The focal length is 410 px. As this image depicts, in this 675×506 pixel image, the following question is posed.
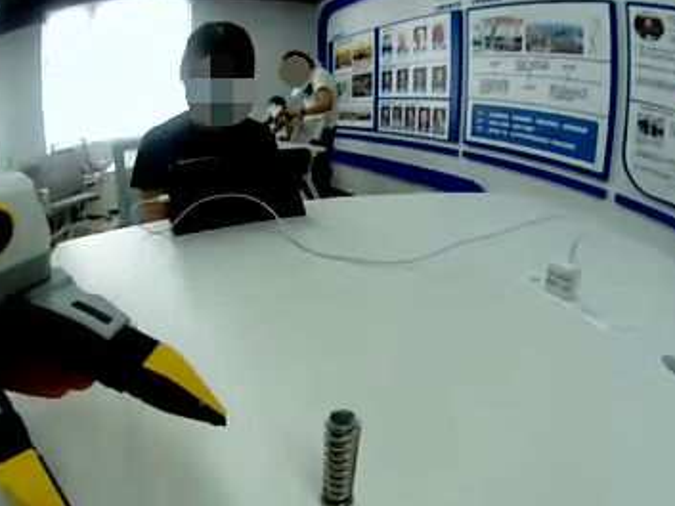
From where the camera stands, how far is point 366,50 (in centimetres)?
375.4

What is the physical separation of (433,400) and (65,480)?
0.784 feet

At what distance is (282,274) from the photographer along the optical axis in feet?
1.472

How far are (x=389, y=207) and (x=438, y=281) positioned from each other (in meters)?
0.366

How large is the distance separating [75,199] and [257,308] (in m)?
3.821

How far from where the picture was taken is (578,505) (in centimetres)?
16.1

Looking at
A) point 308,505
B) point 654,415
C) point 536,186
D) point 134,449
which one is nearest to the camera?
point 308,505

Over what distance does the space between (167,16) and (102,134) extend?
1.564m

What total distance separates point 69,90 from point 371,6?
10.712 feet

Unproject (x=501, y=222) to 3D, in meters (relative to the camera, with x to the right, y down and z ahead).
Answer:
(0.318, -0.070, 0.741)

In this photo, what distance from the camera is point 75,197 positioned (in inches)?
130.40

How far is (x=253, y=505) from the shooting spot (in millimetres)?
166

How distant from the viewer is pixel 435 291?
418mm

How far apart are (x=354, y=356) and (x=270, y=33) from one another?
5046 mm

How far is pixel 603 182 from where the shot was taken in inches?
74.30

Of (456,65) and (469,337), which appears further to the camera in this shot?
(456,65)

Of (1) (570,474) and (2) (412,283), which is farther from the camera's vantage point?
(2) (412,283)

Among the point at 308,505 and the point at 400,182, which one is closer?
the point at 308,505

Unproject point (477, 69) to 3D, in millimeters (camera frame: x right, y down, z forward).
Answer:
(991, -1360, 2571)

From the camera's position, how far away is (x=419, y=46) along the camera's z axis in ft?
10.031

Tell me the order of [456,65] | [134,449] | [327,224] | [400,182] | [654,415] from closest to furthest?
[134,449]
[654,415]
[327,224]
[456,65]
[400,182]

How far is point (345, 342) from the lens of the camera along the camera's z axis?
31.7cm

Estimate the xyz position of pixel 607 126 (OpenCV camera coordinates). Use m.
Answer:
(1.463, -0.777, 1.786)
